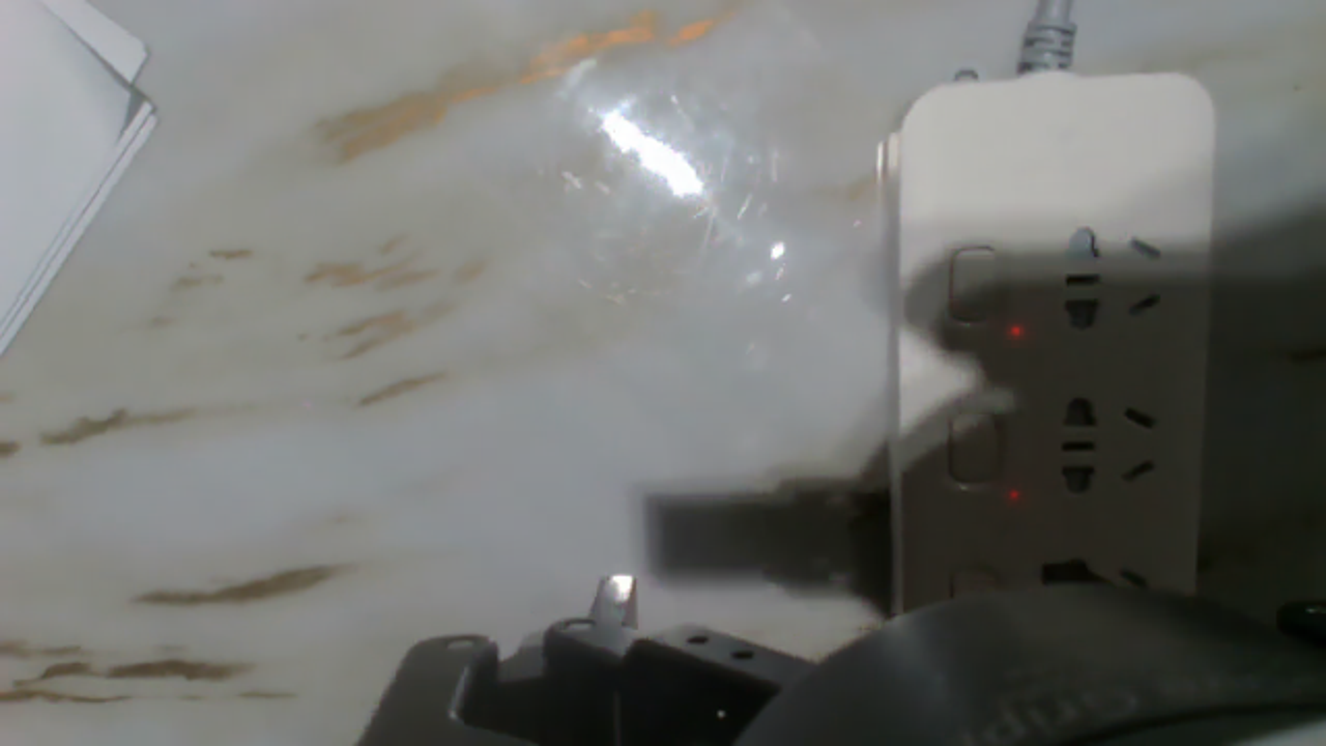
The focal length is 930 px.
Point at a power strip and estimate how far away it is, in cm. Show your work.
Pixel: (1051, 164)
Edge pixels: (897, 342), (1203, 340)
Size in the image = √((1203 − 897)² + (342 − 340)²) = 306 px
True size ≈ 7.4 cm
Depth = focal length × true size ÷ size in the image = 930 × 7.4 ÷ 306 = 22.5 cm
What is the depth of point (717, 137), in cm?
26.2
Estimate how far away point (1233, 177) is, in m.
0.25
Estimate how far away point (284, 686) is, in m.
0.30
